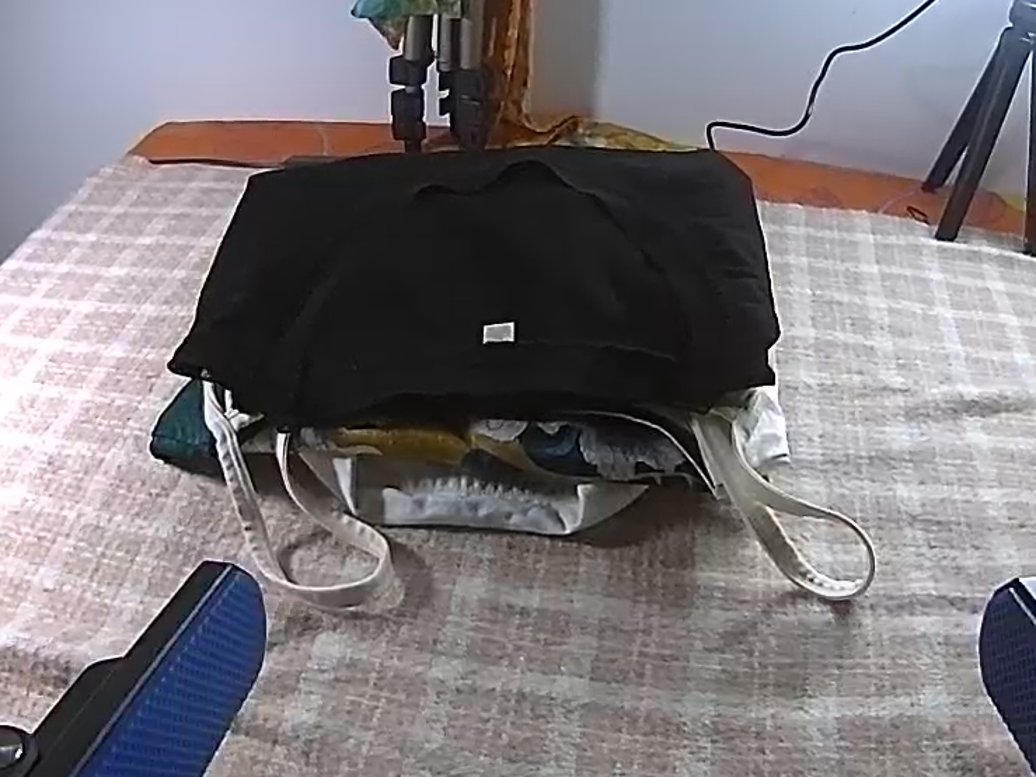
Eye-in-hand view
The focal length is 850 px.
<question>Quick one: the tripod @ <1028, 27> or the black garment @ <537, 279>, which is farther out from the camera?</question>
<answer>The tripod, I'd say.</answer>
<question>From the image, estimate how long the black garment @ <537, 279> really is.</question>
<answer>I make the black garment @ <537, 279> about 24.8 centimeters.</answer>
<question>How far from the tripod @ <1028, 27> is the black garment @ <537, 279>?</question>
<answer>That's roughly 38.0 centimeters.</answer>
